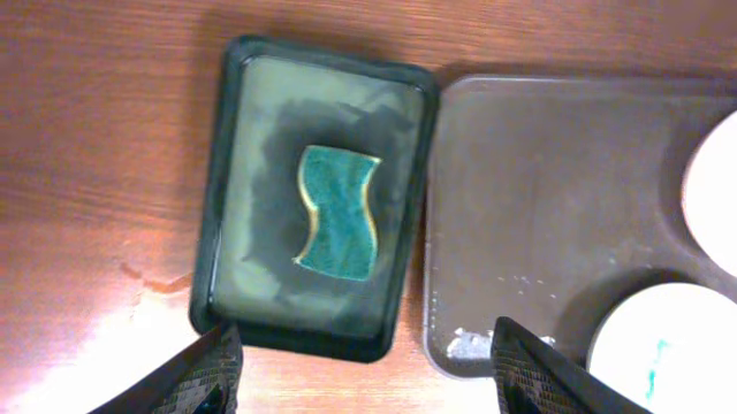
To reach the sponge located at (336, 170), the hand has to go left.
The fingertips would draw level with the sponge after a forward move of 24.7 cm.
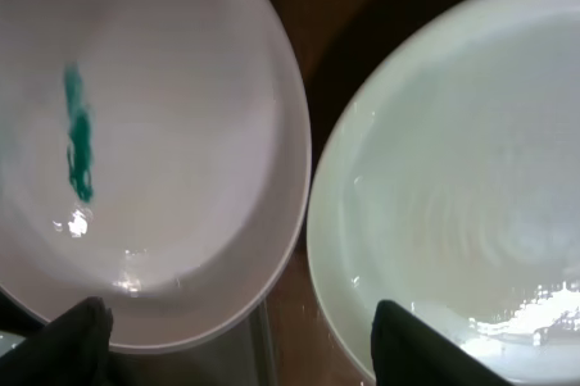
To reach the plate located at (108, 103), the hand has to go left.
The fingertips would draw level with the plate located at (108, 103) after a forward move of 11.9 cm.
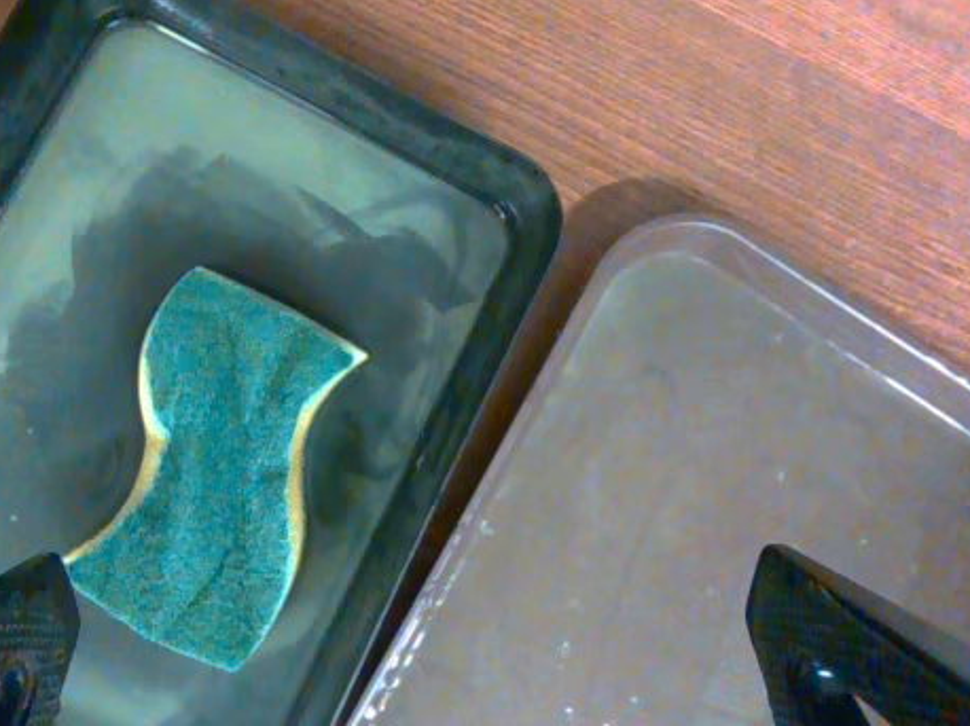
To reach the sponge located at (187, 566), the hand has to go left.
The fingertips would draw level with the sponge after a forward move of 9.4 cm.
